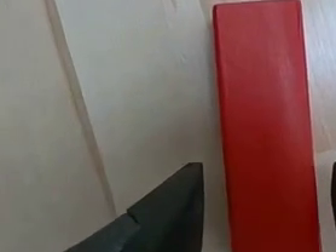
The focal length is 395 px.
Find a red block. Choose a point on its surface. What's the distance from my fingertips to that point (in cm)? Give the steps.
Where the fingertips would meet: at (264, 180), depth ≈ 10.9 cm
Red block: at (266, 155), depth ≈ 10.4 cm
Forward = object depth - fingertip depth = 10.4 - 10.9 = -0.5 cm
Right of the fingertips ≈ 0.0 cm
Down from the fingertips ≈ -0.7 cm
Total distance = √(forward² + right² + down²) = √((-0.5)² + 0.0² + (-0.7)²) = 0.9 cm
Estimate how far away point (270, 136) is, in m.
0.104
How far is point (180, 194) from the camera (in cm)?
8.4
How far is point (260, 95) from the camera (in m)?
0.105
